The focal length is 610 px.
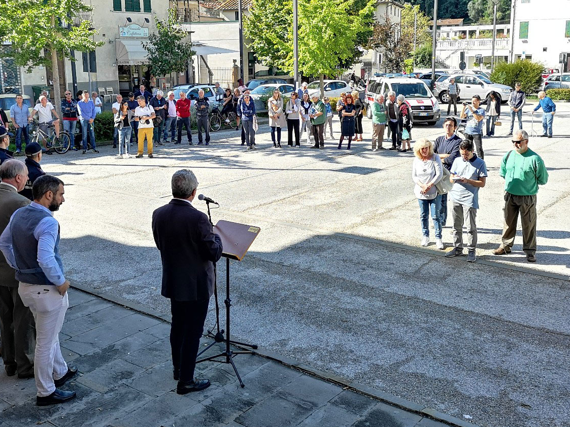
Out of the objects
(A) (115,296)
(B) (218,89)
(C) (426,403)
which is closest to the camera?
(C) (426,403)

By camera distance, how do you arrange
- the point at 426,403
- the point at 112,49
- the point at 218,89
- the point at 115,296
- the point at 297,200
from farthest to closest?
the point at 112,49, the point at 218,89, the point at 297,200, the point at 115,296, the point at 426,403

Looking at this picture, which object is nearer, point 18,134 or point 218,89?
point 18,134

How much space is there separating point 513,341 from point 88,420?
13.7 ft

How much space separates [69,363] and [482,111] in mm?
14686

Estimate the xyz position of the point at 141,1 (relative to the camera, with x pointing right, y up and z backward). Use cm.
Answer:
(-901, 1329, -3728)

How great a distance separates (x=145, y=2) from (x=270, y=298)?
34.5 metres

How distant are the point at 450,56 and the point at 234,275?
70322 mm

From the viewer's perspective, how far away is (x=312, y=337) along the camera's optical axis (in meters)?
6.43

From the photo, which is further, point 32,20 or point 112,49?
point 112,49

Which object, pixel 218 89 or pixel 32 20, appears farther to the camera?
pixel 218 89

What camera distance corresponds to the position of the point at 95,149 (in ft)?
61.1

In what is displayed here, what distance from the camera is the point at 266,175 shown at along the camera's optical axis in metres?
14.8

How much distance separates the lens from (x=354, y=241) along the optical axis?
9.64 meters

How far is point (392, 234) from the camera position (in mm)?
10002

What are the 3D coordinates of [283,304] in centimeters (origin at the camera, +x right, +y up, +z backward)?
(-1, -107, -730)

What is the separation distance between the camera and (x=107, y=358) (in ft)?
19.5

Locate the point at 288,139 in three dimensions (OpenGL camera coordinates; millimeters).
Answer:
(101, 2512, -20413)

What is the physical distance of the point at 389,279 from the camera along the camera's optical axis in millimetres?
8051

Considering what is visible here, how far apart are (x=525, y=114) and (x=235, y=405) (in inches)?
1015

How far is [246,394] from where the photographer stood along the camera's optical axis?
531 centimetres

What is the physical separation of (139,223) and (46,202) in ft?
19.9

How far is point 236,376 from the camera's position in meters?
5.64
